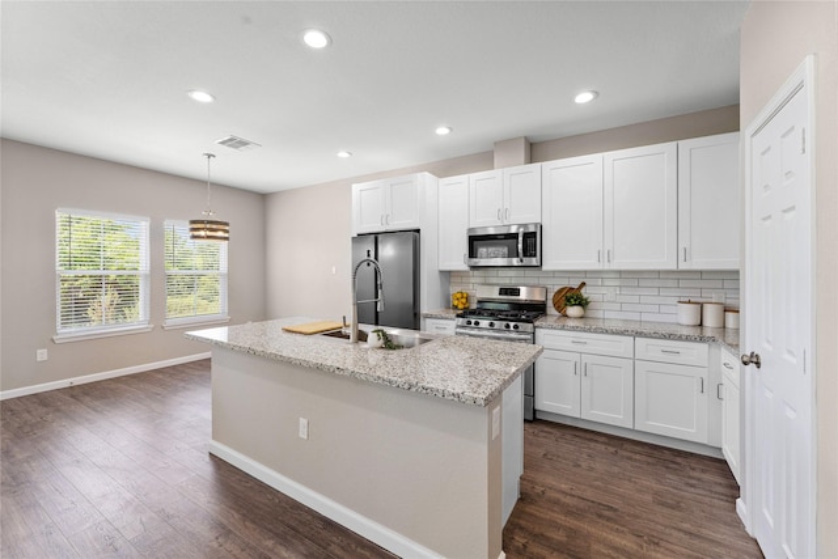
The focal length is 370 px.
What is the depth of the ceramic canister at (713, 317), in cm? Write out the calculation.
Edge pixels: (713, 302), (713, 328)
Actual size ≈ 20.8 cm
Size in pixels = 328 - 302 = 26 px
Depth = focal length × actual size / size in pixels = 370 × 20.8 / 26 = 296.0 cm
